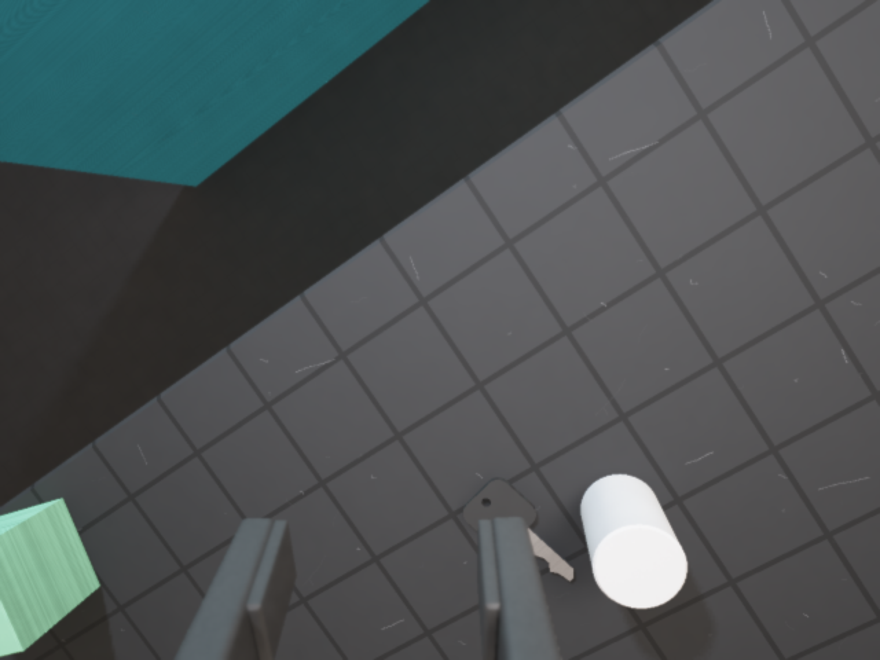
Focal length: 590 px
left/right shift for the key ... right: 0.041 meters
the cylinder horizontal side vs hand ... right
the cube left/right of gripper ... left
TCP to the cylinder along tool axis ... 0.078 meters
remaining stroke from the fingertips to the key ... 0.119 meters
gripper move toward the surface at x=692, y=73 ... right: 0.102 meters / up: 0.064 meters / forward: 0.165 meters
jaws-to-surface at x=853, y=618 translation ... right: 0.180 meters / down: 0.139 meters / forward: 0.092 meters
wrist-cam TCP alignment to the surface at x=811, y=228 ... right: 0.149 meters / up: 0.012 meters
